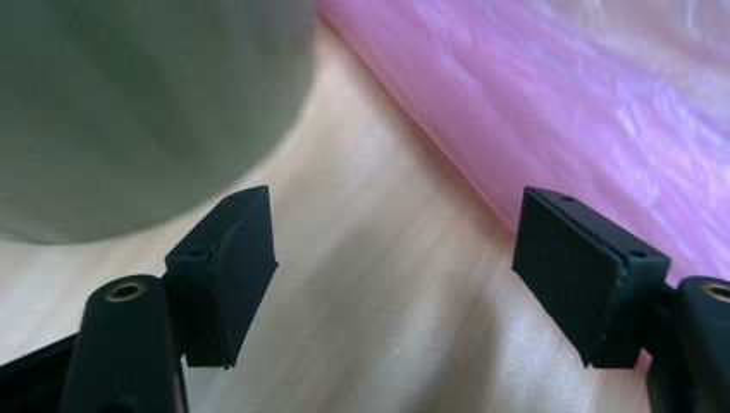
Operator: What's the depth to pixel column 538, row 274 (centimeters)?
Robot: 8.9 centimeters or so.
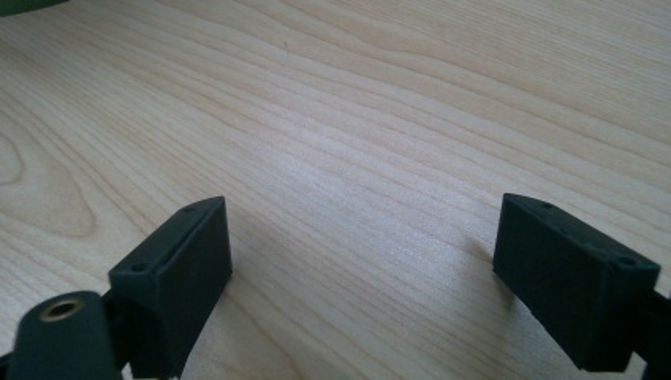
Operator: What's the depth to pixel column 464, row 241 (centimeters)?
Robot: 10.3 centimeters or so.
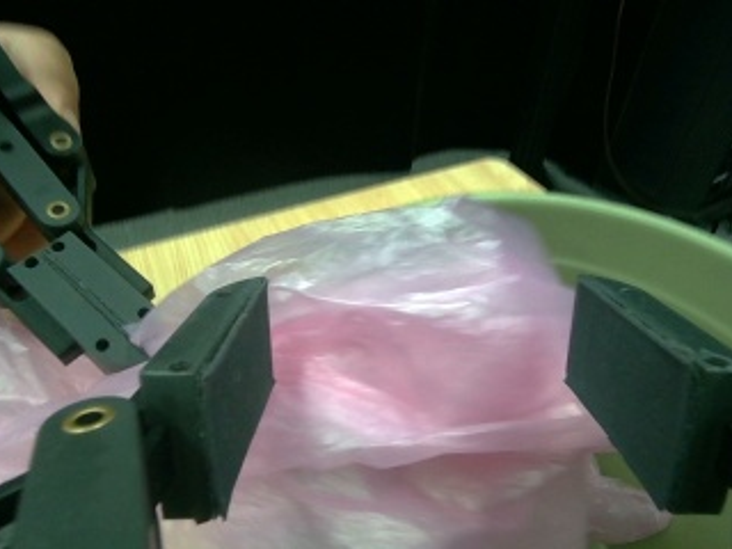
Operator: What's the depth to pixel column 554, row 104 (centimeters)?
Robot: 155.5 centimeters or so.
